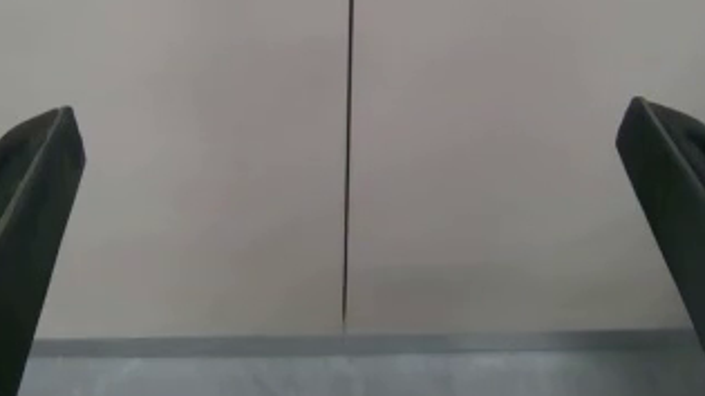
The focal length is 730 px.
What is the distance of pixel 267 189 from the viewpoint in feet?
1.987

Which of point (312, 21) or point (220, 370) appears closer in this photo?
point (312, 21)

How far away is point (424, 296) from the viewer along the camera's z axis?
2.358 feet

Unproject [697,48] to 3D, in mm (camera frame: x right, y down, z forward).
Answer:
(241, -106, 525)

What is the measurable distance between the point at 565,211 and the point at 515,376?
29.0 cm

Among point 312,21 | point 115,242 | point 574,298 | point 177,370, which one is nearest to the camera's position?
point 312,21

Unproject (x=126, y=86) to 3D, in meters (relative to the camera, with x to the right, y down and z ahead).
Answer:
(-0.165, -0.082, 0.522)

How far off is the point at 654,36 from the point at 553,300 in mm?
301

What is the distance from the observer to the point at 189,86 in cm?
52.6

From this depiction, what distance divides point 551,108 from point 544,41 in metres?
0.062

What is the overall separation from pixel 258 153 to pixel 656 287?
16.14 inches

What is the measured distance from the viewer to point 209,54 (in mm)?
507

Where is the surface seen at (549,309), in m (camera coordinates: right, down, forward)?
(0.193, 0.109, 0.741)

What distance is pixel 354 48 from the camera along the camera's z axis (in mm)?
511

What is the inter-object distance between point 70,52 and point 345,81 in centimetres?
19.7

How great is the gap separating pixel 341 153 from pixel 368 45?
102 mm

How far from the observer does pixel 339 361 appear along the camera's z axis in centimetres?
85.9

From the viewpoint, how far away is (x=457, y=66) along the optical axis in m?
0.526

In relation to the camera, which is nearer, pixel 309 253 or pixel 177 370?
pixel 309 253

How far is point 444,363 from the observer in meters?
0.865

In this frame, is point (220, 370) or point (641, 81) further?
point (220, 370)

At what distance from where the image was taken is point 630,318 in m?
0.753

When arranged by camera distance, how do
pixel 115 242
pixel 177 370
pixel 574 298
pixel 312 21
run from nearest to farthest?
pixel 312 21, pixel 115 242, pixel 574 298, pixel 177 370
